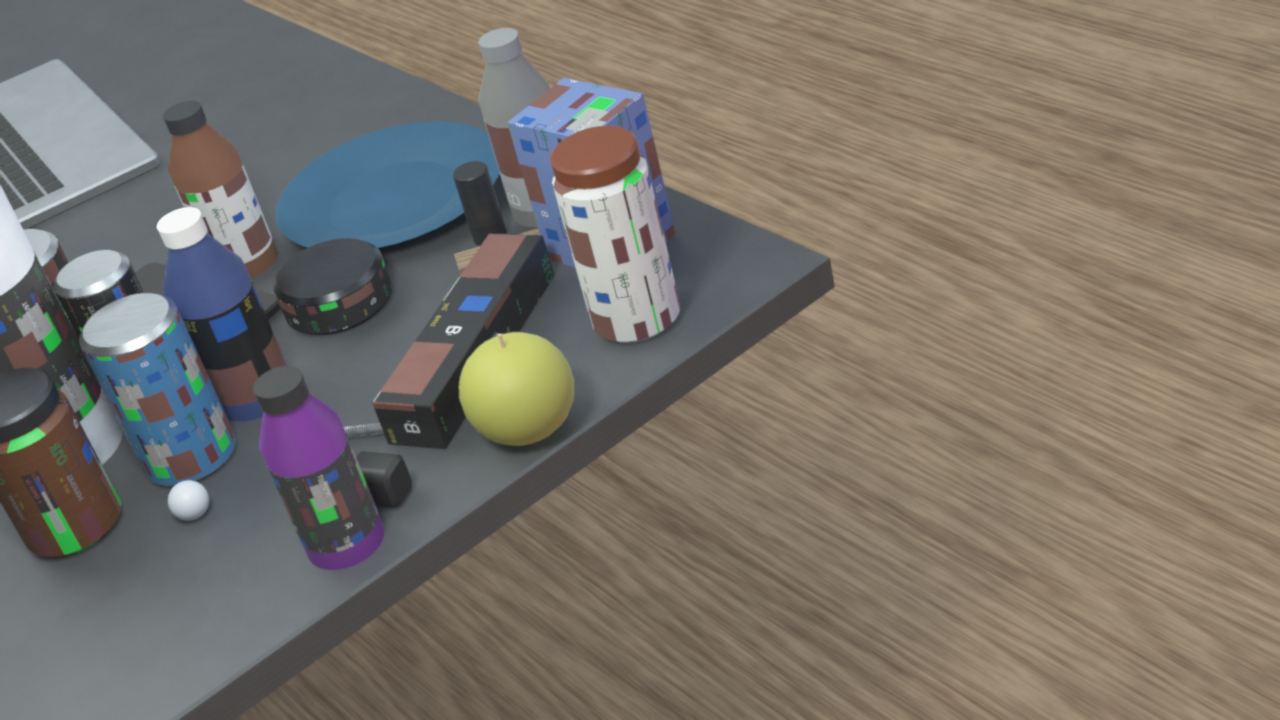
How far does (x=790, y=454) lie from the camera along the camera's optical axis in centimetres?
208.3

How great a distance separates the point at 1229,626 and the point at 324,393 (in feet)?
3.27

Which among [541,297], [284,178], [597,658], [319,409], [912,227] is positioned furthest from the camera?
[912,227]

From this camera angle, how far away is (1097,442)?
1.99 meters

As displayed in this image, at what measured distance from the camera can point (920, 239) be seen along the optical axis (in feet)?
7.82

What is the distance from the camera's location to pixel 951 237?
237.1 centimetres

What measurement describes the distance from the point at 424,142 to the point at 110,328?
0.42 meters

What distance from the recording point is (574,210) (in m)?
1.13

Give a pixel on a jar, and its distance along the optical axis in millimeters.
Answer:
[615,233], 1138 millimeters

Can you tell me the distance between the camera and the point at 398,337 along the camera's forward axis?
1.26 metres

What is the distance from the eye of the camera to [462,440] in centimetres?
115.2

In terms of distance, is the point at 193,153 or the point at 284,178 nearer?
the point at 193,153

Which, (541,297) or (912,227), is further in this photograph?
(912,227)

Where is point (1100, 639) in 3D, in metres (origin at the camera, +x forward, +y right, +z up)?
(1.758, 0.472, -0.286)

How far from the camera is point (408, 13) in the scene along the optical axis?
333.3 centimetres

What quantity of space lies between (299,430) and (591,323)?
0.27 meters

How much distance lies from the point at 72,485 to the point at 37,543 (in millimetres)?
51

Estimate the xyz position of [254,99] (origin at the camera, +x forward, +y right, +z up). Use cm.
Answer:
(163.3, -36.7, 24.8)
